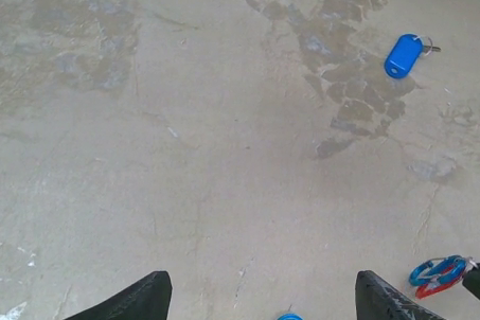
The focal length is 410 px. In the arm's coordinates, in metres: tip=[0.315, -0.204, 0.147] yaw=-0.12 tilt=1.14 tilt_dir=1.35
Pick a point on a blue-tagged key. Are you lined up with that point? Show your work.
Blue-tagged key: at (408, 49)
Where the gripper would land, going straight down: (226, 306)
Gap right in the picture ≈ 0.145 m
Gap up in the picture ≈ 0.216 m
Picture right, in the arm's axes = (cos(yaw), sin(yaw)) = (cos(-0.12), sin(-0.12)) = (0.993, -0.120)
Picture up, in the arm's axes = (-sin(yaw), cos(yaw)) = (0.120, 0.993)
Move = gap right * picture right + gap up * picture up = 0.145 * (0.993, -0.120) + 0.216 * (0.120, 0.993) = (0.170, 0.197) m
Goal = tip + move = (0.315, -0.204) + (0.170, 0.197) = (0.485, -0.007) m
Length of the move = sqrt(0.170^2 + 0.197^2) = 0.260 m
Lined up (within 0.02 m)? 0.260 >= 0.02, so no
